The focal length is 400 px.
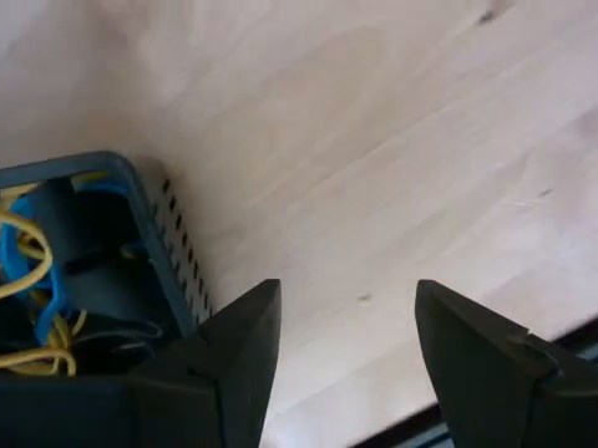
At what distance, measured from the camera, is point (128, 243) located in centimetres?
14.0

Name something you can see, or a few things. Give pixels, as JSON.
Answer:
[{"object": "dark perforated tray", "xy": [163, 230]}]

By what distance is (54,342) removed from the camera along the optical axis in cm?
15.1

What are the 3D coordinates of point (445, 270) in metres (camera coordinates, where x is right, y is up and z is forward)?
(0.062, -0.020, 0.169)

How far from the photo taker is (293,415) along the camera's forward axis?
0.207 m

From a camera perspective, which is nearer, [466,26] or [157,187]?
[466,26]

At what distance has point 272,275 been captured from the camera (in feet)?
0.559

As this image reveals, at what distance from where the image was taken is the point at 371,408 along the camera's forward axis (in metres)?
0.205

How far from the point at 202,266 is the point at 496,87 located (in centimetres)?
13.0

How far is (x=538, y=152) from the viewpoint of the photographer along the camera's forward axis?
147mm

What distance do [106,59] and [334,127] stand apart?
0.080 m

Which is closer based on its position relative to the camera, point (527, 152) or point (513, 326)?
point (513, 326)

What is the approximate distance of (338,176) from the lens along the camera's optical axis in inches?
5.98

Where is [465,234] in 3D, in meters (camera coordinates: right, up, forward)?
(0.068, -0.004, 0.162)

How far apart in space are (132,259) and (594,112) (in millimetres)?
172

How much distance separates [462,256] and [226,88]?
11.4 cm

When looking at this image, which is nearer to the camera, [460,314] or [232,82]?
[460,314]

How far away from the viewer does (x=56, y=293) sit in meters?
0.140
